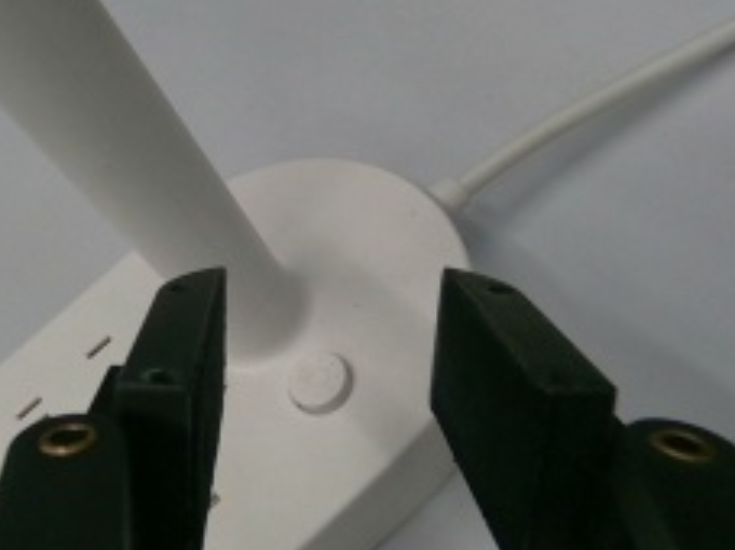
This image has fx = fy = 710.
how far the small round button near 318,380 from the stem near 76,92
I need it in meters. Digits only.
0.081
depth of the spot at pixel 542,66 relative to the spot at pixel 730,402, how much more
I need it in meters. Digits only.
0.068
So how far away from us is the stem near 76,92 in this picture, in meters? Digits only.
0.097
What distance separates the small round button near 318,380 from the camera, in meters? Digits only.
0.153
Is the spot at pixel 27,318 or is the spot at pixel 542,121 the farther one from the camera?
spot at pixel 27,318
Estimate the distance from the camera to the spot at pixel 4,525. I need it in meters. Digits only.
0.053
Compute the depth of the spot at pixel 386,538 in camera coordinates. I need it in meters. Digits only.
0.164
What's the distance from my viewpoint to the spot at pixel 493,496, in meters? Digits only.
0.086
